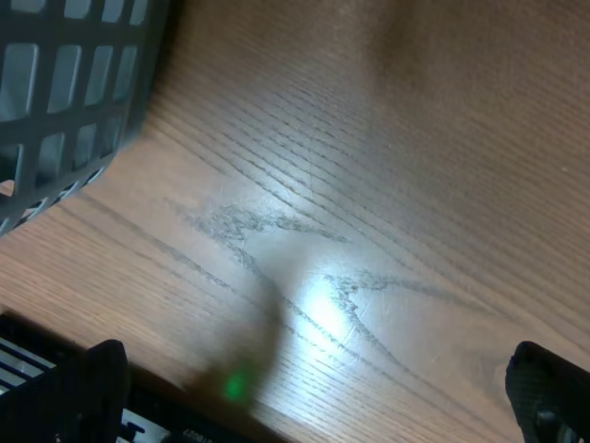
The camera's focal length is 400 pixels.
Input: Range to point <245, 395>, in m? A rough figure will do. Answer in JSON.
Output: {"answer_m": 0.33}
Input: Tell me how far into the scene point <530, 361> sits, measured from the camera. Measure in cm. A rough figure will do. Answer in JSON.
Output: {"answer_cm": 8}
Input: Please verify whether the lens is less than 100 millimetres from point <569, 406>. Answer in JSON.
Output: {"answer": true}
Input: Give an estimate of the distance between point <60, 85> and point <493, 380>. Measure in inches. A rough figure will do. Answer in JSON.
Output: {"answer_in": 12}
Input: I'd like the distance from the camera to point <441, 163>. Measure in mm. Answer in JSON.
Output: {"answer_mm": 230}
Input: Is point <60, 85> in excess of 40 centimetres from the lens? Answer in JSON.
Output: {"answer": false}
